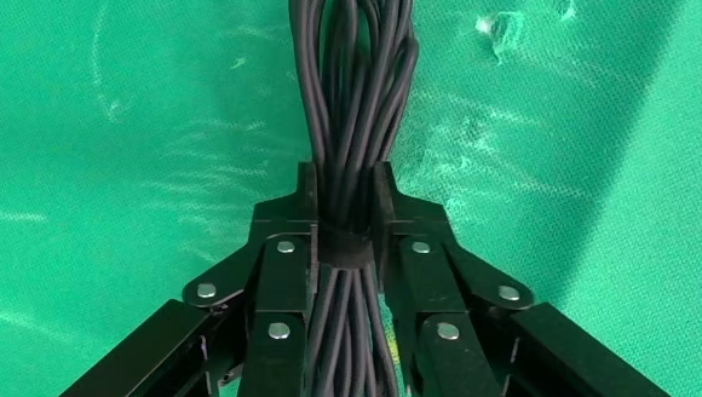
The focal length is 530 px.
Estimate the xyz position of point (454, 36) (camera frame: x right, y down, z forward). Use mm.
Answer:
(34, -54, 176)

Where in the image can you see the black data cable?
(354, 57)

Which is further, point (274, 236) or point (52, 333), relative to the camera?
point (52, 333)

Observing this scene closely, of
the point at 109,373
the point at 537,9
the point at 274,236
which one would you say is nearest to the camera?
the point at 109,373

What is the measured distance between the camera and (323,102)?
0.158 meters

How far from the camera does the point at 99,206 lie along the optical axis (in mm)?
188

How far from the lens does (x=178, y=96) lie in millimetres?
181

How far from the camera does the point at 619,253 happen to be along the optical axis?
7.36 inches

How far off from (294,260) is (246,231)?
0.075 metres

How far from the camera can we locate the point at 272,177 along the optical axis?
7.29 inches

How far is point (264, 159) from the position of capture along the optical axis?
18.4 cm

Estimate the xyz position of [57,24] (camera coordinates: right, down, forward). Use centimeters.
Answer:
(-10.5, -6.2, 17.8)

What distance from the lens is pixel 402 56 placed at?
160 mm

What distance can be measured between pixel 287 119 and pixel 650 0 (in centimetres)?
12.6

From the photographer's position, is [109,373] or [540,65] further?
[540,65]

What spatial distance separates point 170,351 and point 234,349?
2.1 centimetres

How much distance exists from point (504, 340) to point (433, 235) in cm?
3.3

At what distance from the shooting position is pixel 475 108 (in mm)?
180
